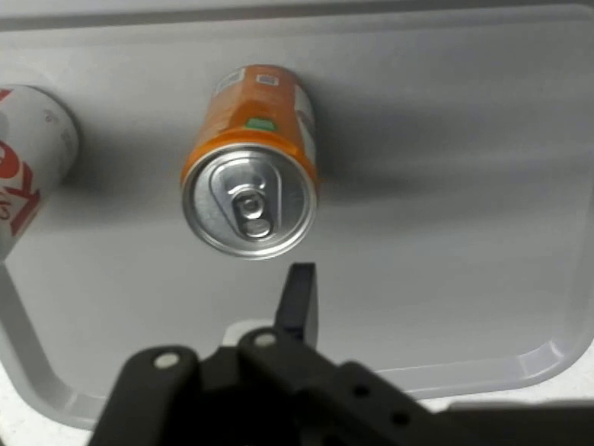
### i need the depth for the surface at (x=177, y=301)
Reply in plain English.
From where the picture was taken, the surface at (x=177, y=301) is about 38.6 cm away.

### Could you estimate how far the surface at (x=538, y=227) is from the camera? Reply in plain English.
Relative to the camera, the surface at (x=538, y=227) sits at a depth of 35.8 cm.

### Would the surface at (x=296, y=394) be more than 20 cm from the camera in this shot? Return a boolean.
false

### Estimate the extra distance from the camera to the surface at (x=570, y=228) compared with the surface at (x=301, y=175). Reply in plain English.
The additional distance from the camera to the surface at (x=570, y=228), beyond the surface at (x=301, y=175), is 13.7 cm.

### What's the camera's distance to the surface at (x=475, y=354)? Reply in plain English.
The camera sees the surface at (x=475, y=354) at a depth of 41.9 cm.

